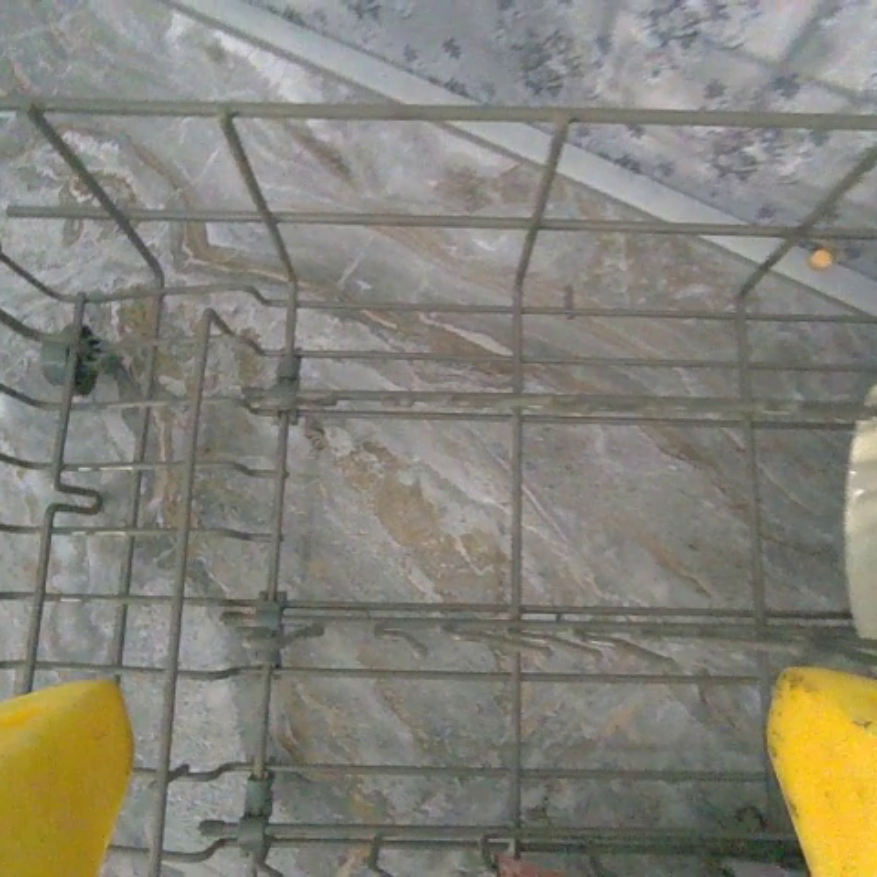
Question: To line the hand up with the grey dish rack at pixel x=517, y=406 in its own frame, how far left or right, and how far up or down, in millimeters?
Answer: Right by 36 mm, down by 60 mm

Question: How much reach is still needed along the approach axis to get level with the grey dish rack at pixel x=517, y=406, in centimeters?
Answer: 24.8 cm

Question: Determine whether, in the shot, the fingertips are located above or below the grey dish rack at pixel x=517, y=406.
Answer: Below

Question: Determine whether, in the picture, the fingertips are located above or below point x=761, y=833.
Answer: Above

